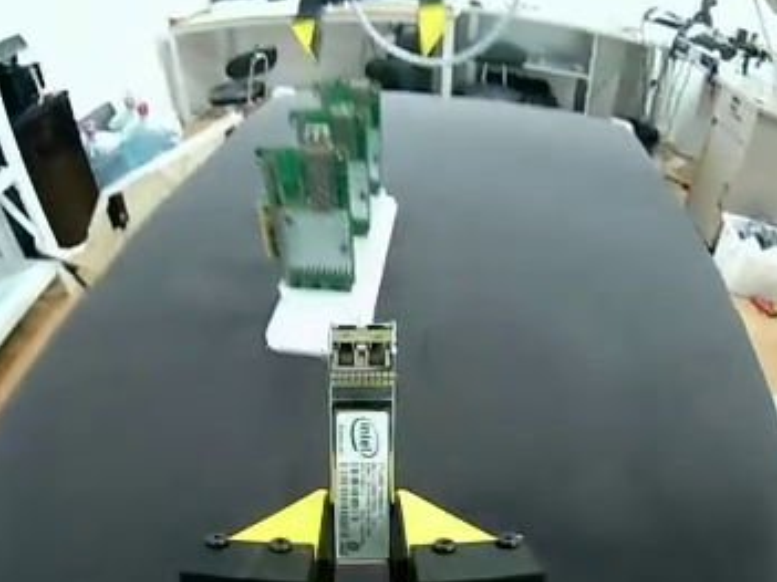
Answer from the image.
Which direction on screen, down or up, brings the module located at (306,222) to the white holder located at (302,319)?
Down.

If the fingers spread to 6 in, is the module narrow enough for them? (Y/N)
Y.

